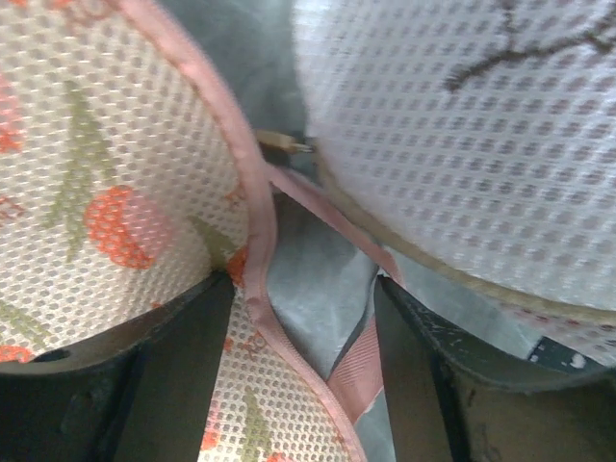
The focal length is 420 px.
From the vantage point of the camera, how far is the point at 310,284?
164 mm

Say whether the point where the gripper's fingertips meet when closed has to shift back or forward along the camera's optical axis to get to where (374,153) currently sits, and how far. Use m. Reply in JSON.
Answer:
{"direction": "back", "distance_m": 0.035}

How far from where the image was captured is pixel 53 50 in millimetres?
108

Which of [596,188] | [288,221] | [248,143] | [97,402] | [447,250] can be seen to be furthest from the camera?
[288,221]

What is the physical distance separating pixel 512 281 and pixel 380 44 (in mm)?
69

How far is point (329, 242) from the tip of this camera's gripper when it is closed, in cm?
2.2

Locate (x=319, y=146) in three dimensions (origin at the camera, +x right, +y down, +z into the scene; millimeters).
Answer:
(3, -25, 126)

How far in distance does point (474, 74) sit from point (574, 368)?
20.7 centimetres

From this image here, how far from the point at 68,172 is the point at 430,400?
112 mm

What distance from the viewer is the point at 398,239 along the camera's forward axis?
0.11 metres

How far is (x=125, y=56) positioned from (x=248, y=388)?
11.9cm

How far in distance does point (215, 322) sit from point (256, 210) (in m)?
0.04

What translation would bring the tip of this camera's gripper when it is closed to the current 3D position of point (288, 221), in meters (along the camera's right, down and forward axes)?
(-0.005, -0.022, 0.005)

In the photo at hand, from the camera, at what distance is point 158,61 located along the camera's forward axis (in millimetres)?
114

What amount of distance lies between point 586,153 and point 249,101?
0.322 feet

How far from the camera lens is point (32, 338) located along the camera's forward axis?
0.13 meters

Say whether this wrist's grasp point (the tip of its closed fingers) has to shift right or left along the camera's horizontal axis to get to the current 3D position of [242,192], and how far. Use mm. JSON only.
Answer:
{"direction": "left", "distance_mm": 18}

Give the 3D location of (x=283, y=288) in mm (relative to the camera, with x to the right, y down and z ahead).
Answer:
(-9, 22, 161)

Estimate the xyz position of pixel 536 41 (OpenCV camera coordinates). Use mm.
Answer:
(48, -40, 86)

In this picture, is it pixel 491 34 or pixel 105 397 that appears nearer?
pixel 105 397

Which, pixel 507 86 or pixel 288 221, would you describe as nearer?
pixel 507 86

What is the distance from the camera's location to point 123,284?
0.436 feet

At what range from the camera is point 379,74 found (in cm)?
11.0

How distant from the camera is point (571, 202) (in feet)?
0.28

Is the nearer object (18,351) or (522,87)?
(522,87)

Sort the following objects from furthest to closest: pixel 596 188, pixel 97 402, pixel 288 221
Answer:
1. pixel 288 221
2. pixel 596 188
3. pixel 97 402

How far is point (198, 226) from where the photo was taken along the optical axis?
134 millimetres
